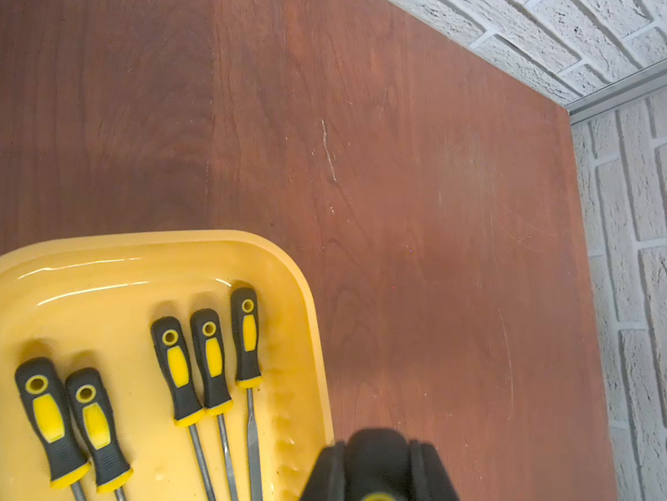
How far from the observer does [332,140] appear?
13.71 inches

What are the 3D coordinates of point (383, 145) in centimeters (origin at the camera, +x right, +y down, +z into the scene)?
(5.2, -9.9, 38.0)

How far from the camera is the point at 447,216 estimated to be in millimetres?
415

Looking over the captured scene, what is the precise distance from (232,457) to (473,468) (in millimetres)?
253

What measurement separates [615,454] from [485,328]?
0.406 metres

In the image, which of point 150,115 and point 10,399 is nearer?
point 10,399

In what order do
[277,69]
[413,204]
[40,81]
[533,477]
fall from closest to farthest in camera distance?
[40,81]
[277,69]
[413,204]
[533,477]

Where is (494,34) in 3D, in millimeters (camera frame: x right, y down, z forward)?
(223, -280, 499)

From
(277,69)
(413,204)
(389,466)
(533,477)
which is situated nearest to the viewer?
(389,466)

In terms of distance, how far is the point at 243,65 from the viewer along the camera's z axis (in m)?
0.315

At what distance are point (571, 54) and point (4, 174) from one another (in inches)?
25.87

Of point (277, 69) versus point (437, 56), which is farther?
point (437, 56)

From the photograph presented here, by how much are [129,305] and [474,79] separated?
1.498 feet

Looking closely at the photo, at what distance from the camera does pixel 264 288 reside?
270 mm

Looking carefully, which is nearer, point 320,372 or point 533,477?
point 320,372

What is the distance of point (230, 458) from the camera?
0.880ft

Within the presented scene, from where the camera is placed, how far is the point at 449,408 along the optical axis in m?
0.378

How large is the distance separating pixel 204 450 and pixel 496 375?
312 millimetres

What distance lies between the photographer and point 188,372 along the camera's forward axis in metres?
0.253

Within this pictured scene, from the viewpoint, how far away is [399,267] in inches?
14.52

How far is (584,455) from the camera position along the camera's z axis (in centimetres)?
50.6

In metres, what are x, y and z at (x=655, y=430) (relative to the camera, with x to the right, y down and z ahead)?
(0.495, 0.258, 0.540)

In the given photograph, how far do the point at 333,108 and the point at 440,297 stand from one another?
0.675 feet
